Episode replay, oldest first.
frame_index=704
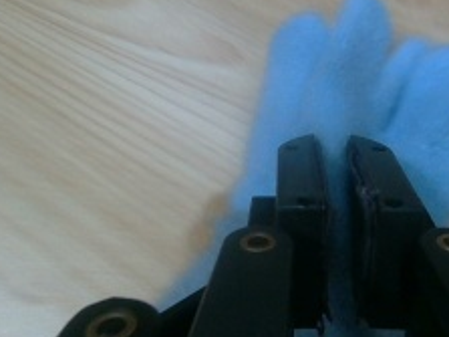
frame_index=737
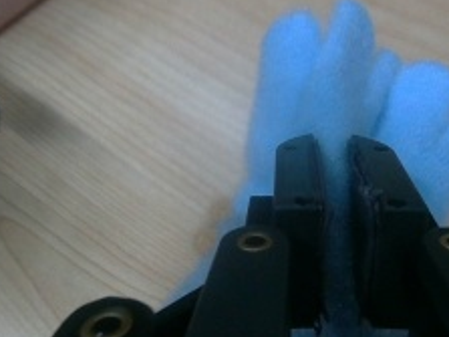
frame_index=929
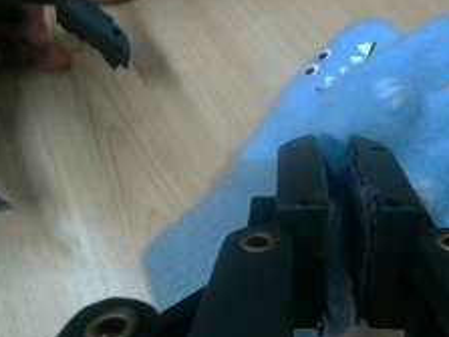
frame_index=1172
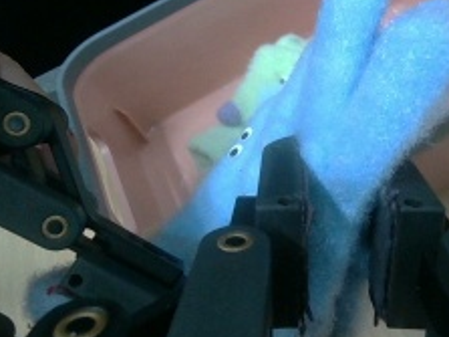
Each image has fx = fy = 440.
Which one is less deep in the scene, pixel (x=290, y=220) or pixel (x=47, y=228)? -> pixel (x=290, y=220)
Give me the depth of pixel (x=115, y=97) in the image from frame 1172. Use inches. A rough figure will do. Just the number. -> 13
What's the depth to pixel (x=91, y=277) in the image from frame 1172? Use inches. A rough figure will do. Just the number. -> 3
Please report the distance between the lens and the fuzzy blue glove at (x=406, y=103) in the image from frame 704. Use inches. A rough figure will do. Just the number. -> 5
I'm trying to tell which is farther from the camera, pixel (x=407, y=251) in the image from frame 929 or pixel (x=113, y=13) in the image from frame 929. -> pixel (x=113, y=13) in the image from frame 929
